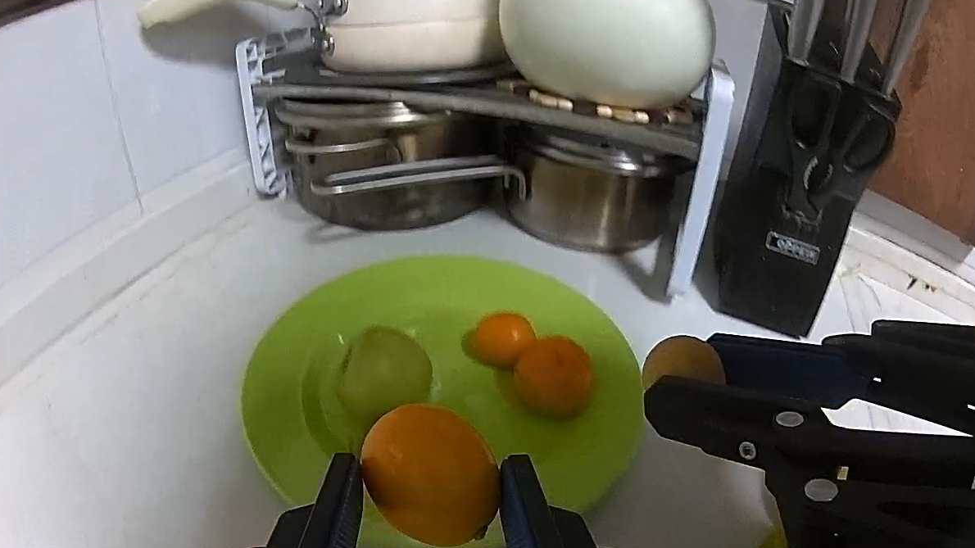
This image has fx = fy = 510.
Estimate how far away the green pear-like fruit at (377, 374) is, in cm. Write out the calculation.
True size ~ 4.8 cm
Opposite edges: (338, 394), (425, 350)
Size in pixels = sqrt((425 - 338)**2 + (394 - 350)**2) = 97 px
Depth = focal length * true size / size in pixels = 510 * 4.8 / 97 = 25.2 cm
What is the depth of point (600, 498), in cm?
23.0
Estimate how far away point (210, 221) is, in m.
0.440
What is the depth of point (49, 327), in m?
0.317
